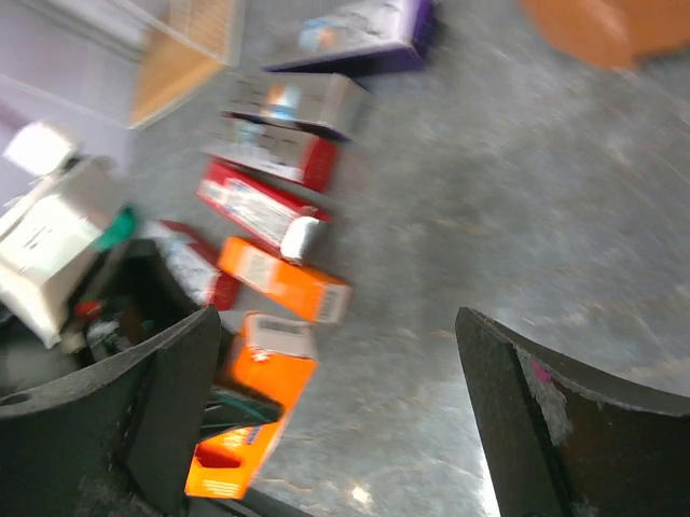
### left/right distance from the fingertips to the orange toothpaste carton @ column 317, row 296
left: 0.019 meters

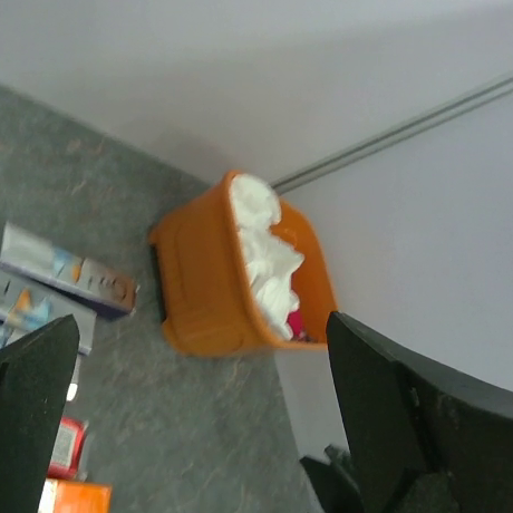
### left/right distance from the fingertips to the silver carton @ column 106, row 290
left: 0.119 meters

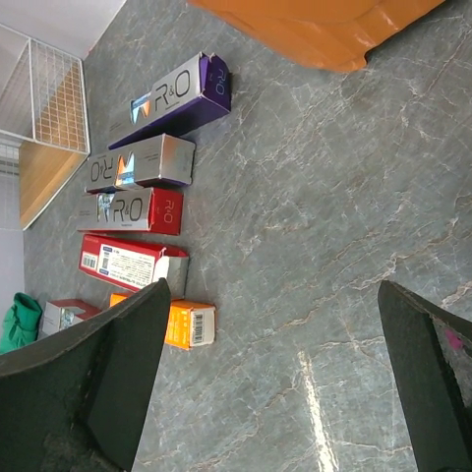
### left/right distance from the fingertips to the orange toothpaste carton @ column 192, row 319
left: 0.078 meters

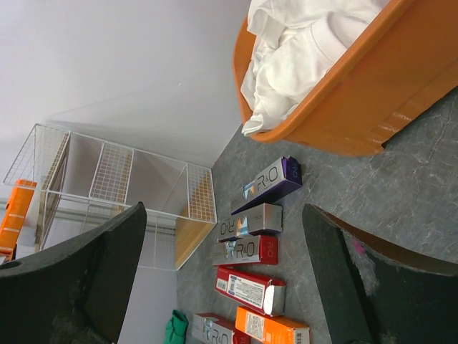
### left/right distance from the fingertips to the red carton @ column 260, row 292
right: 0.056 meters

